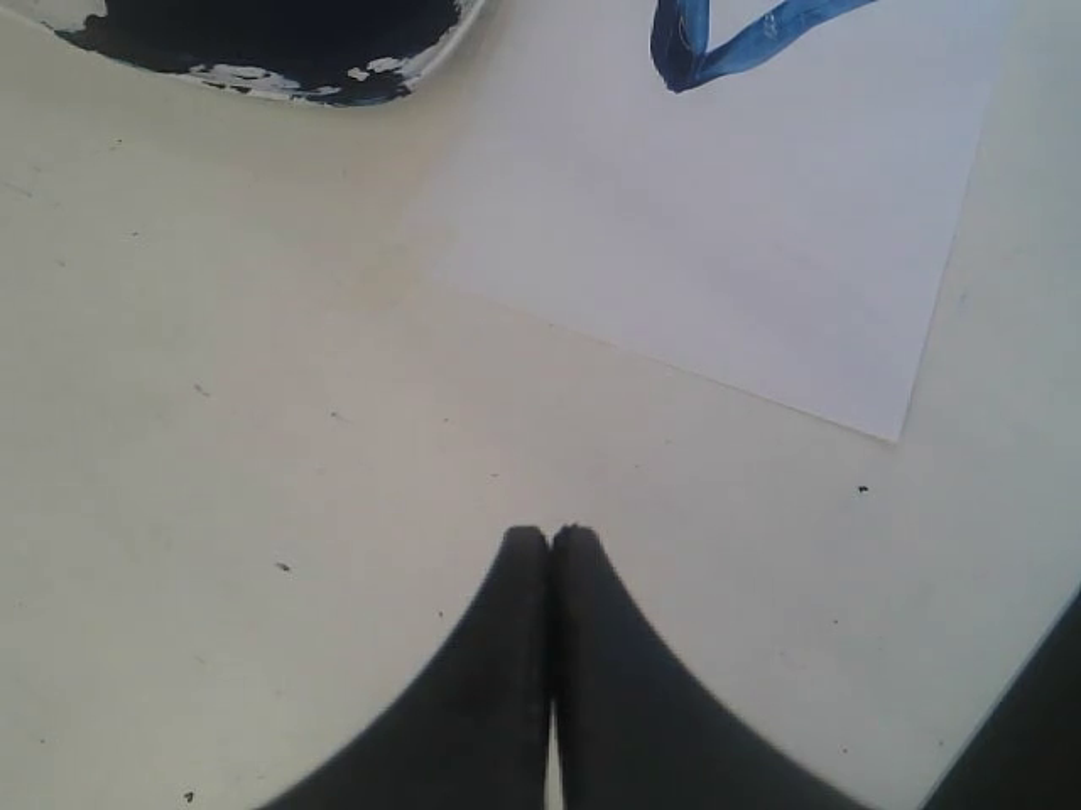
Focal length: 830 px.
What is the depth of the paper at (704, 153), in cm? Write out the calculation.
Physical span ≈ 20.3 cm
Opposite edges: (476, 92), (957, 222)
Span in pixels = √((957 − 476)² + (222 − 92)²) = 498 px
Distance = focal length × physical span / span in pixels = 830 × 20.3 / 498 = 33.8 cm
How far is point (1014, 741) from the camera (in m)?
0.277
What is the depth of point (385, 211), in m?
0.345
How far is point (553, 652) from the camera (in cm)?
9.3
